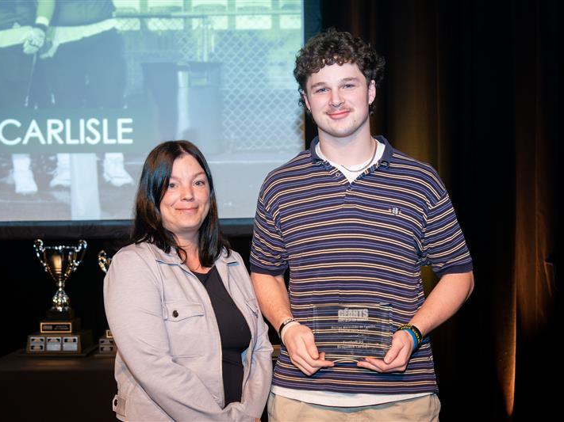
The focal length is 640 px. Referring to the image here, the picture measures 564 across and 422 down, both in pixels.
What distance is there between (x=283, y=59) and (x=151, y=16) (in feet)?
2.45

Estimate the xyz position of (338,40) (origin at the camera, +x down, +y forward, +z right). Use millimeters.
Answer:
(-470, 1763, 155)

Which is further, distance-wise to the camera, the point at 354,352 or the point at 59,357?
the point at 59,357

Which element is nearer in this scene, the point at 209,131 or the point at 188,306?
the point at 188,306

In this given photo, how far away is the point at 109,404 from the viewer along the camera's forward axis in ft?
9.42

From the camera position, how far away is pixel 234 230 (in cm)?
343

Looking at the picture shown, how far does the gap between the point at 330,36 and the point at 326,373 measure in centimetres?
92

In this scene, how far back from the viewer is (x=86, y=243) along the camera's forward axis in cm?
325

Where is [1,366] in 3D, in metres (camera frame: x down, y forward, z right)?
(0.71, 2.92, -1.28)

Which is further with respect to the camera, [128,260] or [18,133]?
[18,133]

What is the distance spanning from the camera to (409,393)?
5.35 ft

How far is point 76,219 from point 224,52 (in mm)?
1213

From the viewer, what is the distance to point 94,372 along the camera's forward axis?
2870mm

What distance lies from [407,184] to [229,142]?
192cm

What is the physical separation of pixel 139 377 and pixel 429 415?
0.77 metres

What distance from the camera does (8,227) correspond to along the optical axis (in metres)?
3.45

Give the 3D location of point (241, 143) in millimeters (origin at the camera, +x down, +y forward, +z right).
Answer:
(-370, 3514, -222)

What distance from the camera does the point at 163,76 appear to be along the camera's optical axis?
3.48 m

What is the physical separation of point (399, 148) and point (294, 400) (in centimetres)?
191

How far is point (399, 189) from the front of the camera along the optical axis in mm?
1709

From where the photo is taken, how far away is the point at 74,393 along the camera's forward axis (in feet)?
9.41
